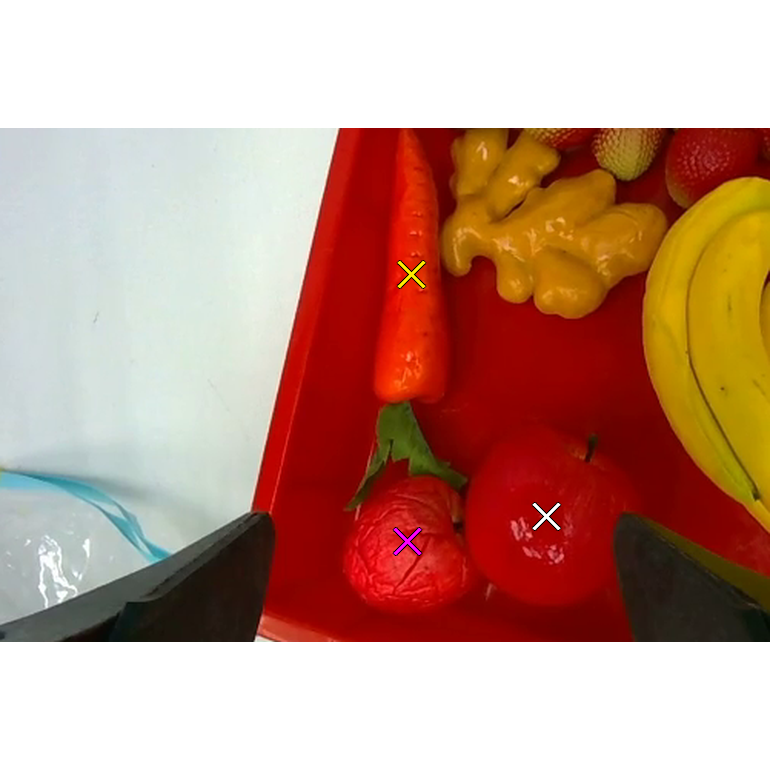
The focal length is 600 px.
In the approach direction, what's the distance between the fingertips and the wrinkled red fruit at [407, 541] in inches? 2.6 inches
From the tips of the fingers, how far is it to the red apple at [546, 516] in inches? 4.6 inches
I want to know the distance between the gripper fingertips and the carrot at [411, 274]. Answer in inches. 7.4 inches
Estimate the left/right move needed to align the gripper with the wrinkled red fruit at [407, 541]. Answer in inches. 0.6 inches to the left
